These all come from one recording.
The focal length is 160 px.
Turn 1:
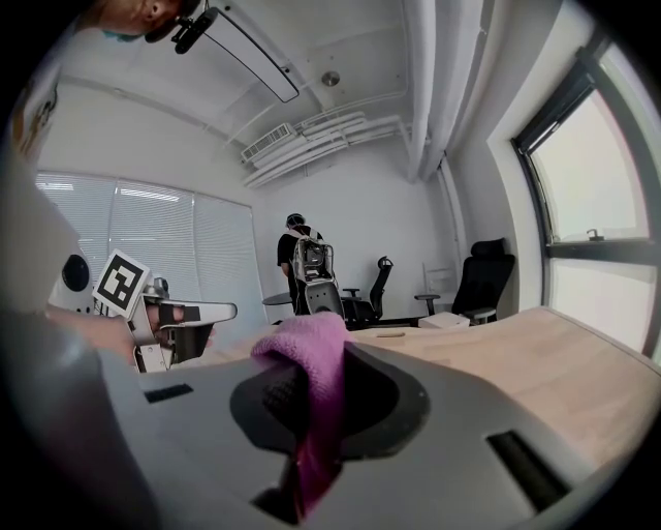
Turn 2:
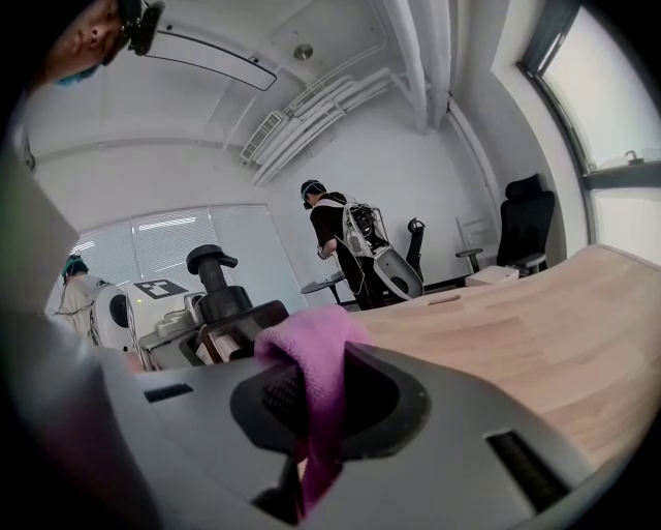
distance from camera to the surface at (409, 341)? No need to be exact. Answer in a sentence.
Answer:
It's about 0.4 m away.
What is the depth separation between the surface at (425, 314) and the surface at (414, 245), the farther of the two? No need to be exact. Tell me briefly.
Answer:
Roughly 1.2 m farther from the camera.
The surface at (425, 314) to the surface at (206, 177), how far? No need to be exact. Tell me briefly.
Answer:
Estimated: 3.1 m.
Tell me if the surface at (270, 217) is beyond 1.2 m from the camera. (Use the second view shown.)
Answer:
yes
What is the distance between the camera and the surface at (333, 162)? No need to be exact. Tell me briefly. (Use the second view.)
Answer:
Roughly 2.1 m.
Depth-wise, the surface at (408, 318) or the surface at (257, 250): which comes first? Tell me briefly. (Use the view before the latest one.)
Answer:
the surface at (408, 318)
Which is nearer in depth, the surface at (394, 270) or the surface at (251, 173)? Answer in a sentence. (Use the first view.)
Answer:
That's the surface at (394, 270).
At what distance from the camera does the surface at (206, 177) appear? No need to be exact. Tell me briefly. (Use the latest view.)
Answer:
Somewhere near 1.8 m.
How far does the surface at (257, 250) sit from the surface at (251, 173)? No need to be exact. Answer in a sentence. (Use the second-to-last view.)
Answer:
The distance is about 1.5 m.
